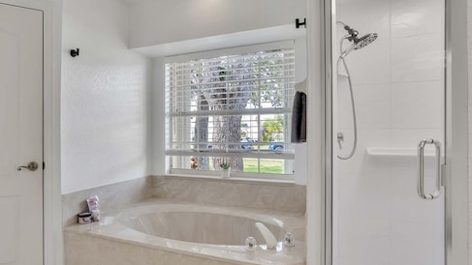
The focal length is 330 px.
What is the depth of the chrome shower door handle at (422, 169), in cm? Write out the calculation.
Edges: (429, 138), (429, 200)
Physical size ≈ 35.3 cm
Apparent size = 200 − 138 = 62 px
Distance = focal length × physical size / apparent size = 330 × 35.3 / 62 = 187.9 cm
